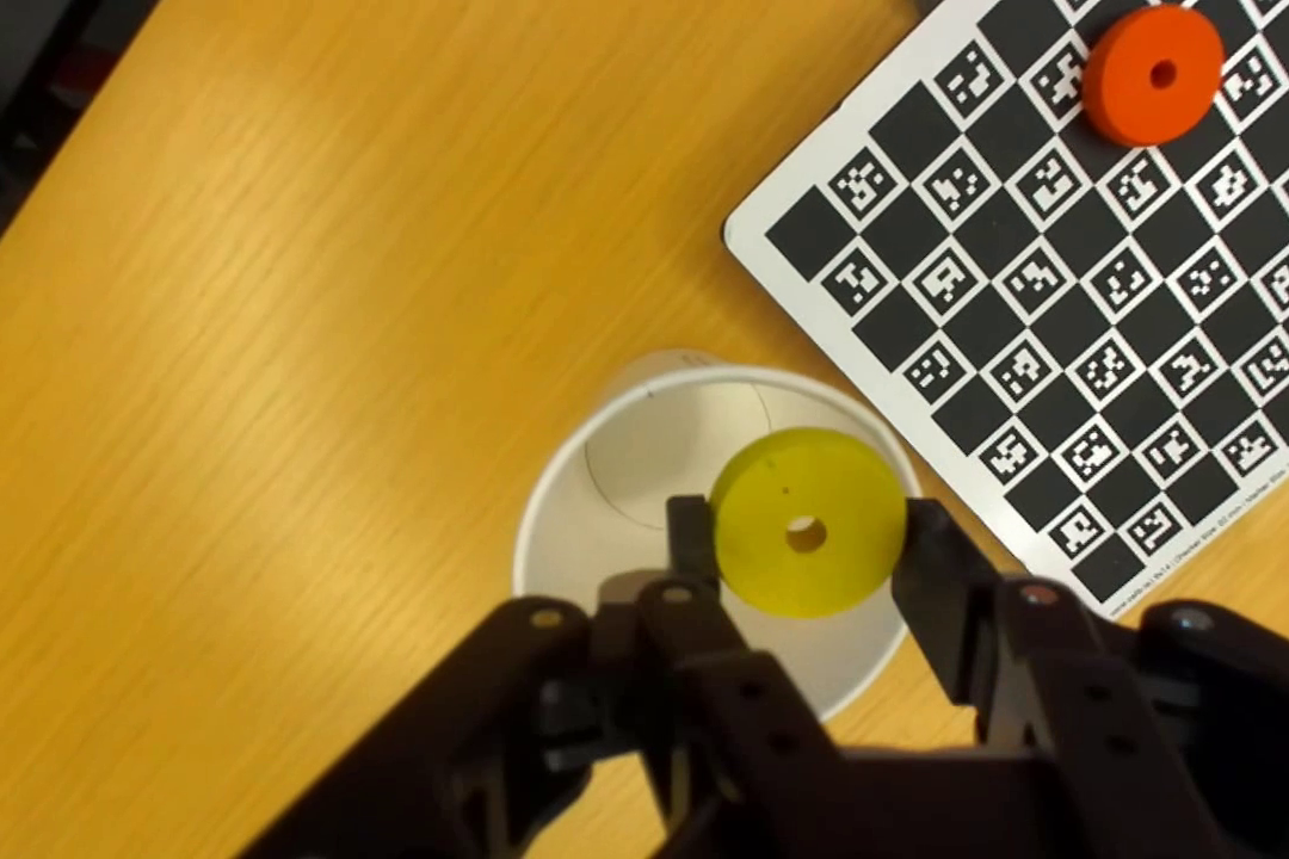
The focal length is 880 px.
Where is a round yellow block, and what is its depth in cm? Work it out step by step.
Pixel: (806, 499)
Edge pixels: (808, 428), (808, 617)
Size in pixels = 617 - 428 = 189 px
True size ≈ 3.6 cm
Depth = focal length · true size / size in pixels = 880 · 3.6 / 189 = 16.8 cm
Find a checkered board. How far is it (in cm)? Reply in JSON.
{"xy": [1108, 311], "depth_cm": 27.2}
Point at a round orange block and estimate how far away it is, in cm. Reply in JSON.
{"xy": [1155, 57], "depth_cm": 23.9}
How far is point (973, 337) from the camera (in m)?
0.270
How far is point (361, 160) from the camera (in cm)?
26.1
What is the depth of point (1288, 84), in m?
0.255
